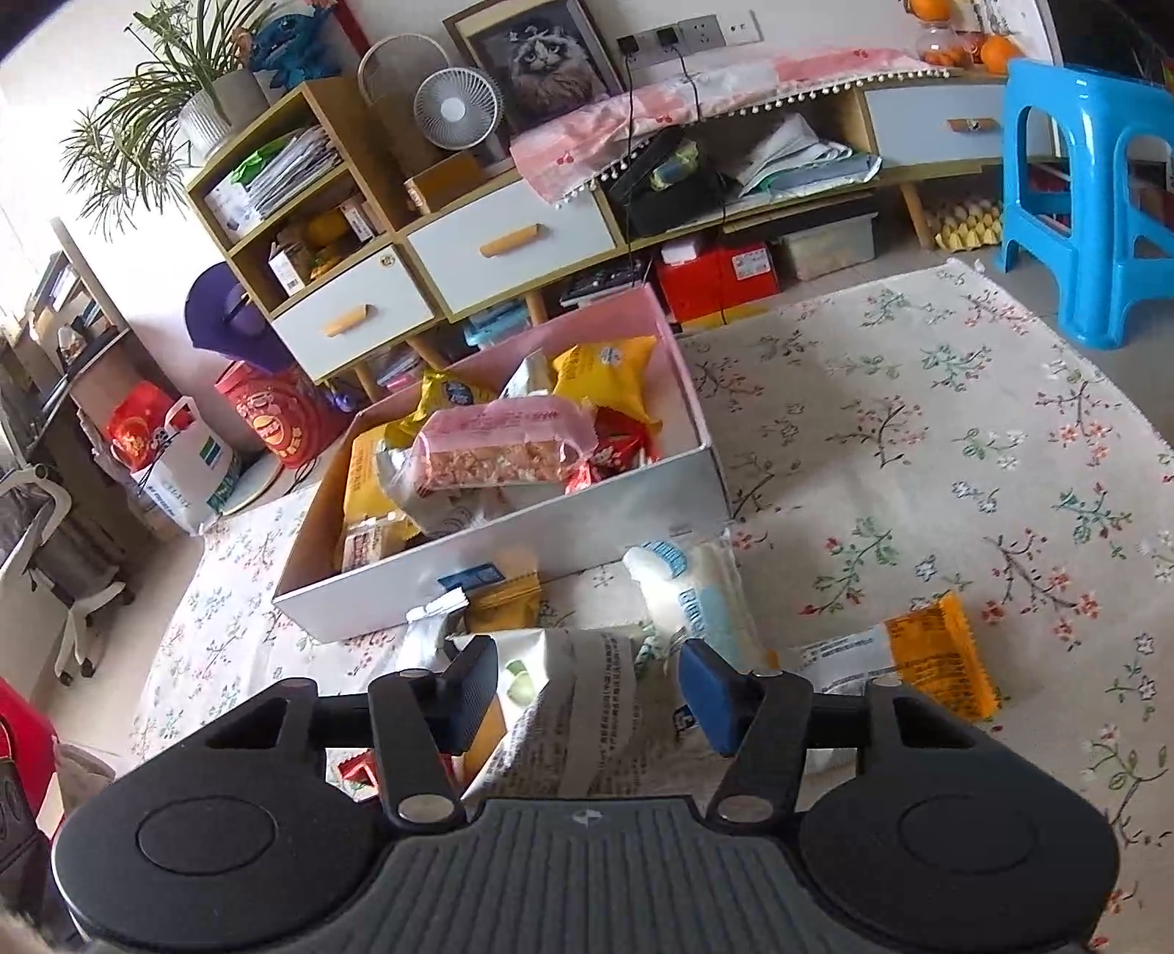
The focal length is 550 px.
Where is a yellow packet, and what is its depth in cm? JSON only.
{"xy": [601, 376], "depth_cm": 28.4}
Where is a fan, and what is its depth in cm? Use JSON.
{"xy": [458, 100], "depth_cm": 81.1}
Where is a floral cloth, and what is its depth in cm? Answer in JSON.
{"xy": [915, 442], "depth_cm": 22.8}
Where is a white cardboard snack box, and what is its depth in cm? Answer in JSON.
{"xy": [564, 534], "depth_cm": 23.7}
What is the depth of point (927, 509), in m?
0.202
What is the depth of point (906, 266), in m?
0.890
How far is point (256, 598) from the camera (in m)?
0.381
